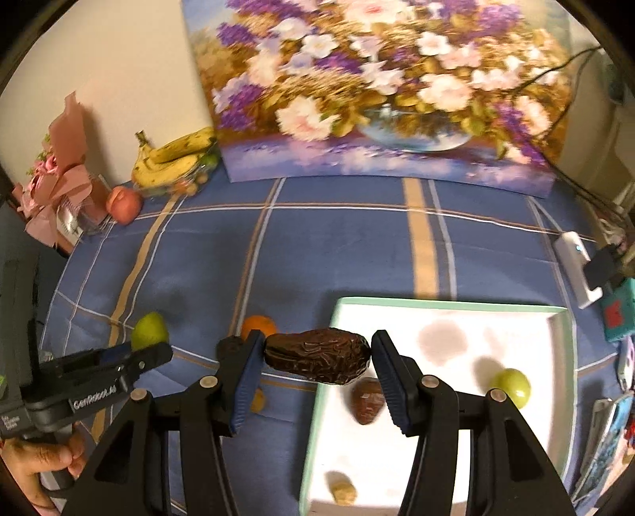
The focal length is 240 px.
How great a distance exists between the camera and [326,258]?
0.908 feet

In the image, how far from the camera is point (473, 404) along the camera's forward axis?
5.9cm

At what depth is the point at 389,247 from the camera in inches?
10.61

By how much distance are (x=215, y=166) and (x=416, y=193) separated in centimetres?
35.6

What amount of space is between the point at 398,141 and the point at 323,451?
0.378 metres

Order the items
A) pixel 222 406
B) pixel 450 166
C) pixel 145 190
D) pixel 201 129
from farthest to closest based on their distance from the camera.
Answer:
pixel 145 190, pixel 201 129, pixel 450 166, pixel 222 406

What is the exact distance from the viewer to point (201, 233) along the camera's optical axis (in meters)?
0.333

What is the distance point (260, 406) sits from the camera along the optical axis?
20.1 cm

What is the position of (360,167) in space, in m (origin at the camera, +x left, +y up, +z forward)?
(-0.065, 0.155, 0.332)

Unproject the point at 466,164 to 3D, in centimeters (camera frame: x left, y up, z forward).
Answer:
(-22.4, 16.0, 28.5)

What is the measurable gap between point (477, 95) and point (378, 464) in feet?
1.437

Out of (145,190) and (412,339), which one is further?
(145,190)

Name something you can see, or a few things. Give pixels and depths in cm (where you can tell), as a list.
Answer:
- dark wrinkled date (317, 359): 10.1 cm
- small green fruit (512, 387)
- blue cloth (337, 246): 28.2 cm
- tray (436, 303): 20.9 cm
- brown fruit (366, 401): 17.5 cm

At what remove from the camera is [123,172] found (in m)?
0.438

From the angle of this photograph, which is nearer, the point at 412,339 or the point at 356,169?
the point at 412,339

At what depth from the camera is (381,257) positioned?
0.265 m

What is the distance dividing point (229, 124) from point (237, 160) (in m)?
0.064

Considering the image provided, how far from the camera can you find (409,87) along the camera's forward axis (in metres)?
0.226
